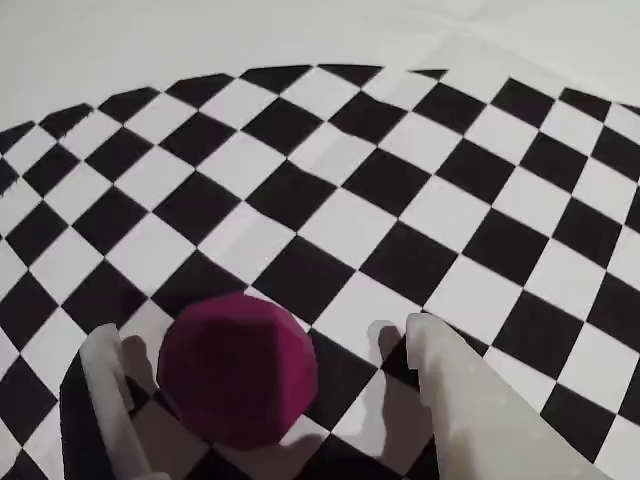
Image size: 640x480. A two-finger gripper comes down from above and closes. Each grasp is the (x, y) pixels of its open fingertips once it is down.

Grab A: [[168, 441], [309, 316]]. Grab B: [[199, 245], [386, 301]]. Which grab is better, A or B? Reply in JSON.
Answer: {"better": "A", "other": "misses"}

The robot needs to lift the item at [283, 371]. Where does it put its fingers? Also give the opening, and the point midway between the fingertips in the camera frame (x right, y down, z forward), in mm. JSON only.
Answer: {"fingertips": [[144, 441], [355, 332]], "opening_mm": 57, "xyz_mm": [-25, 35, 117]}

